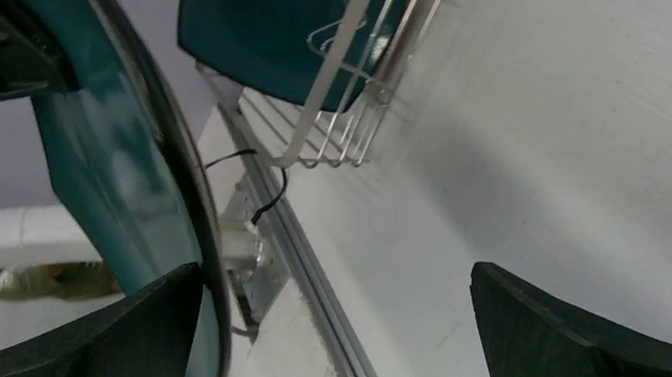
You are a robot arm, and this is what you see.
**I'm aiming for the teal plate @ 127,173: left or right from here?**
left

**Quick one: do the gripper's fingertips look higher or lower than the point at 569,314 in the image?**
higher

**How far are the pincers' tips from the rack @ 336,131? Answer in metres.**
approximately 0.385 m

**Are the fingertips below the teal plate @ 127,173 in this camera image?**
yes

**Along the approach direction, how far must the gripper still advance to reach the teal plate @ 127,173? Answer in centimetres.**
approximately 4.4 cm

